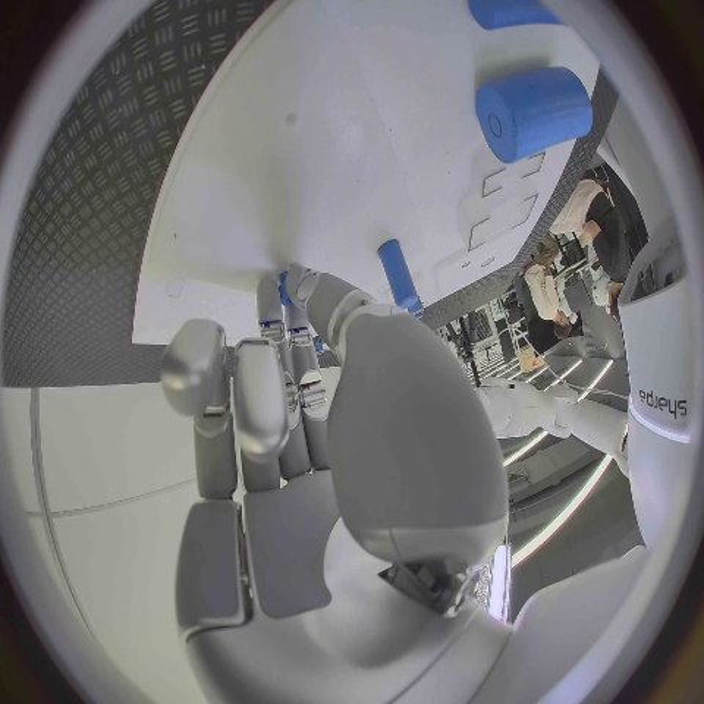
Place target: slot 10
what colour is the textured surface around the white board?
Dark grey
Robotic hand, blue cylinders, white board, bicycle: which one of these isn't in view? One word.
Bicycle
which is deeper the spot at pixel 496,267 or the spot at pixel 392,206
the spot at pixel 496,267
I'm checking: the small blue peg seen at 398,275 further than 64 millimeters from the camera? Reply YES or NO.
YES
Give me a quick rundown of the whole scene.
A grey robotic hand reaches over a white board, with its fingertips at a small blue piece. Other blue cylindrical pieces are on the board, which has a dark textured surface around it. People and strips of light can be seen in the background, along with a white robot body.
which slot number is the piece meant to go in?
Slot 10
